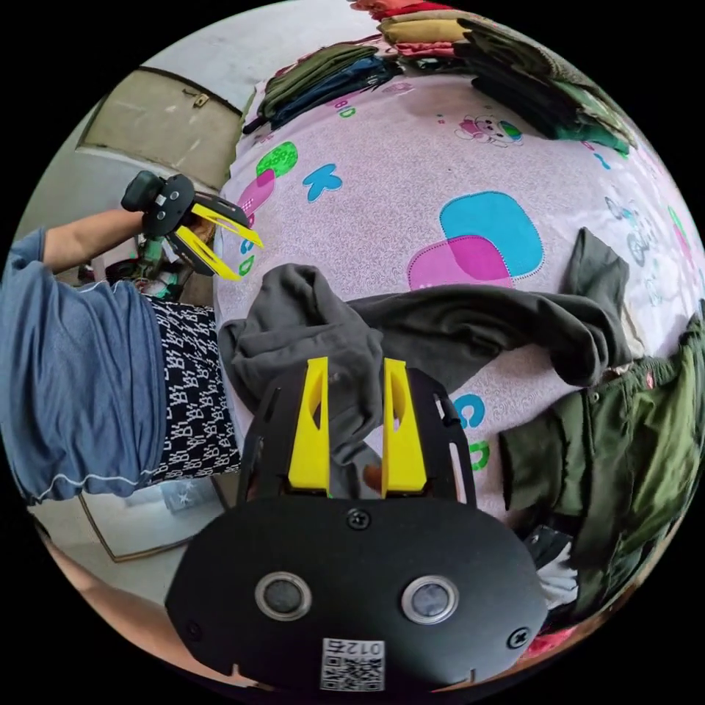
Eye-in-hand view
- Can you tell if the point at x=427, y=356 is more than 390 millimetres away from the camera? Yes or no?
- no
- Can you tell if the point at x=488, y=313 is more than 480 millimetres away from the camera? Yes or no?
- no
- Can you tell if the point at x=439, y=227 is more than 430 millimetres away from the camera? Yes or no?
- no
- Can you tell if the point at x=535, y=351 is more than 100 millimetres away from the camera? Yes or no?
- yes
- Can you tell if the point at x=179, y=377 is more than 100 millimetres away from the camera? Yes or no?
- yes
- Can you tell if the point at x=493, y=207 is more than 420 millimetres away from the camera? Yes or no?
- no
